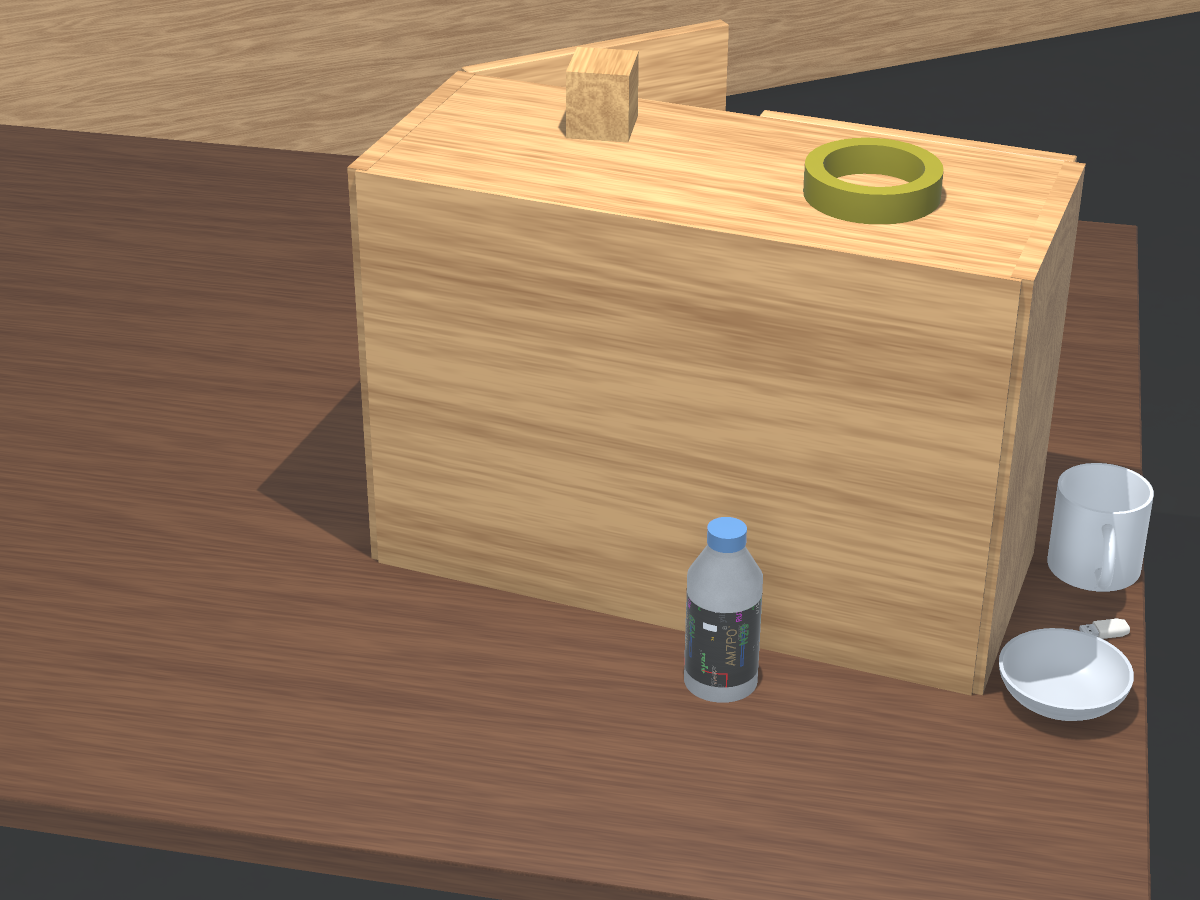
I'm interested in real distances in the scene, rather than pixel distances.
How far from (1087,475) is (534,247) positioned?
1.778ft

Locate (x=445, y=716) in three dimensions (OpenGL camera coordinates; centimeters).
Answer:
(-12.0, -20.7, -167.4)

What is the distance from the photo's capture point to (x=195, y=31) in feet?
13.62

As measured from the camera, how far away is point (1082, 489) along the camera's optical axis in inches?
73.02

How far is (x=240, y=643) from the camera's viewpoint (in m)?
1.75

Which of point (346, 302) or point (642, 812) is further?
point (346, 302)

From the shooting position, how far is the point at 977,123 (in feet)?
15.16

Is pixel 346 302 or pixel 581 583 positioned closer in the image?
pixel 581 583

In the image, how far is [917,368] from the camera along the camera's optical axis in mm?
1570

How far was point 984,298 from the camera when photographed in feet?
5.00

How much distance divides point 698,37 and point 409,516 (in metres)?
0.50

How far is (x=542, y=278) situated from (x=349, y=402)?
0.48 m

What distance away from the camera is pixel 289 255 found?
7.704 feet

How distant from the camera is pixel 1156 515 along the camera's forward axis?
10.918 feet

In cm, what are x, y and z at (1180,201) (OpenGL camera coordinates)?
(115.4, 49.4, -429.2)

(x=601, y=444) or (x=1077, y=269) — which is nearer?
(x=601, y=444)

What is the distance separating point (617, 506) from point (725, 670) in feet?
0.53
